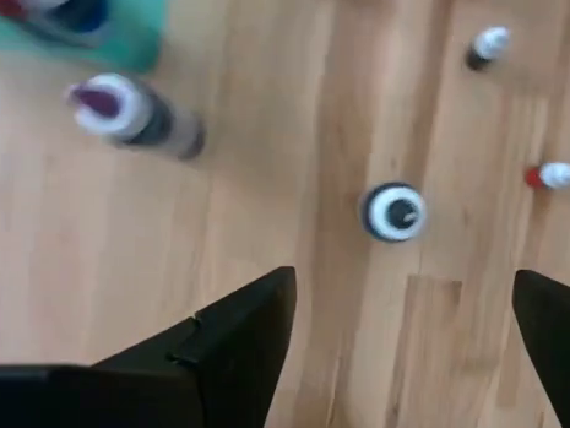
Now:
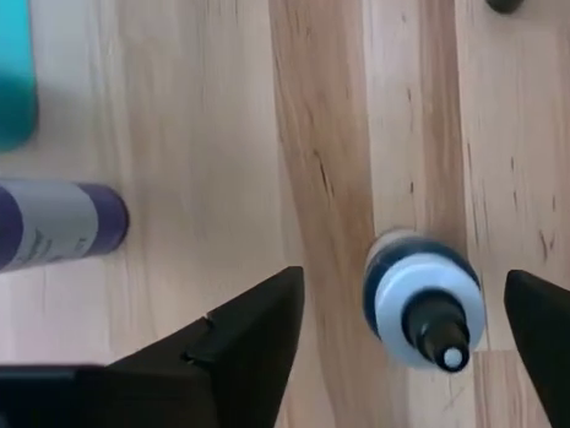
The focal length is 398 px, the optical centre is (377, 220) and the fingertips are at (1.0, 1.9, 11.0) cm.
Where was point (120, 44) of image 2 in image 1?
[226, 29]
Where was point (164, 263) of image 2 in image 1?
[223, 175]
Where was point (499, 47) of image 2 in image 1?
[466, 91]
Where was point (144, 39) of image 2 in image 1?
[243, 27]
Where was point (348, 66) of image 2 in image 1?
[370, 83]
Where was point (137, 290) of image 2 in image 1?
[201, 191]
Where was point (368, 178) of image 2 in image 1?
[368, 154]
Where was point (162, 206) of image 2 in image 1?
[230, 136]
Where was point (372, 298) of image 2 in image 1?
[362, 215]
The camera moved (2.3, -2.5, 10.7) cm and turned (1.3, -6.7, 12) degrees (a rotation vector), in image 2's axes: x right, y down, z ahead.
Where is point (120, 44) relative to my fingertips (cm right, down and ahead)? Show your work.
In image 1: (226, 29)
Lens distortion: small
Corrected for the turn = (226, 29) rotated by (-1.3, 6.7, -12) degrees = (245, 76)
Disparity in x = 245 - 120 = 125 px
Pixels from centre = 245 - 377 = -132 px
Depth = (focal length · move right - pixels from centre · move ahead) / disparity = (398 · 2.3 - (-132) · 10.7) / 125 = (915.4 - (-1412.4)) / 125 = 2327.8 / 125 = 18.6 cm
Right of the camera = (x - centre x) · depth / focal length = (120 - 377) · 18.6 / 398 = -12.0 cm
Down from the camera = (y - centre y) · depth / focal length = (44 - 220) · 18.6 / 398 = -8.2 cm
From the fingertips = (right, down, depth) - fingertips = (-12.0, -8.2, 18.6) - (1.0, 1.9, 11.0) = (-13.0, -10.1, 7.6) cm
Between the fingers? no
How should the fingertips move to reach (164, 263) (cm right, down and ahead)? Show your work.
In image 1: (223, 175)
Lens distortion: small
Corrected for the turn = (223, 175) rotated by (-1.3, 6.7, -12) degrees = (270, 213)
Disparity in x = 270 - 164 = 106 px
Pixels from centre = 270 - 377 = -107 px
Depth = (focal length · move right - pixels from centre · move ahead) / disparity = (398 · 2.3 - (-107) · 10.7) / 106 = (915.4 - (-1144.9)) / 106 = 2060.3 / 106 = 19.4 cm
Right of the camera = (x - centre x) · depth / focal length = (164 - 377) · 19.4 / 398 = -10.4 cm
Down from the camera = (y - centre y) · depth / focal length = (263 - 220) · 19.4 / 398 = 2.1 cm
From the fingertips = (right, down, depth) - fingertips = (-10.4, 2.1, 19.4) - (1.0, 1.9, 11.0) = (-11.4, 0.2, 8.4) cm
Between the fingers? no
